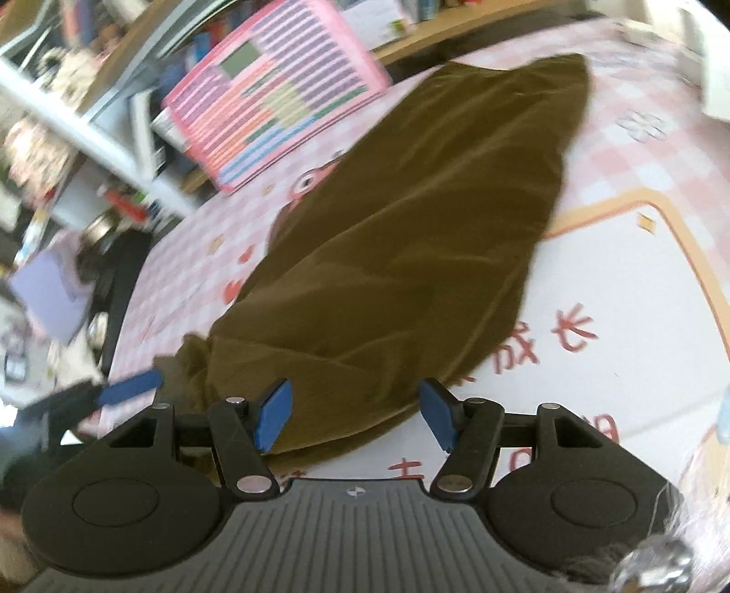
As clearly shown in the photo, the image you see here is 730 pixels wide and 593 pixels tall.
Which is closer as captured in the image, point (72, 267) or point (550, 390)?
point (550, 390)

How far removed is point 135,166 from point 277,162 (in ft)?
0.978

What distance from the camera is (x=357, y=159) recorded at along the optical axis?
0.312m

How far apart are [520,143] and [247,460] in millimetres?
230

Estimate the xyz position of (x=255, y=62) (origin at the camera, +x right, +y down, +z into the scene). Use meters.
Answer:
(-0.140, -0.347, 0.386)

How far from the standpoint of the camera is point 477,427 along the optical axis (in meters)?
0.078

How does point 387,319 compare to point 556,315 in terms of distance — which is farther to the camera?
point 387,319

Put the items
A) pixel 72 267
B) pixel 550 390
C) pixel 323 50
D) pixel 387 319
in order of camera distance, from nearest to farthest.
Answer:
pixel 550 390, pixel 387 319, pixel 323 50, pixel 72 267

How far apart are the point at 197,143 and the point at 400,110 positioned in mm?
346

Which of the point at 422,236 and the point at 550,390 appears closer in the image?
the point at 550,390

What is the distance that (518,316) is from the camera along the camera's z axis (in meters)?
0.183

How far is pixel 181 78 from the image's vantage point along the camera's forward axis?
0.437 meters

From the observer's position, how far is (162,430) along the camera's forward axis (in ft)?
0.229

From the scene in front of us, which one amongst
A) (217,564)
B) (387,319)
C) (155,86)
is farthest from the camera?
(155,86)

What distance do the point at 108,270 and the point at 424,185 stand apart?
0.742 meters

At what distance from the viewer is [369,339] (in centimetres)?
20.9

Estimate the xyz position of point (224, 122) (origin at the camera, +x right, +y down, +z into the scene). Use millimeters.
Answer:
(-199, -280, 445)

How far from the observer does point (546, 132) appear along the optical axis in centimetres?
18.3

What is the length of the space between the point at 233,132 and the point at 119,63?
0.883ft

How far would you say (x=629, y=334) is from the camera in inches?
5.46

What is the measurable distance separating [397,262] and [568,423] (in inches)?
6.22

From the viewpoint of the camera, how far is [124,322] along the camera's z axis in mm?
608

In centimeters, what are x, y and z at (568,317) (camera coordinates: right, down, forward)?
(12.2, 0.8, 16.5)
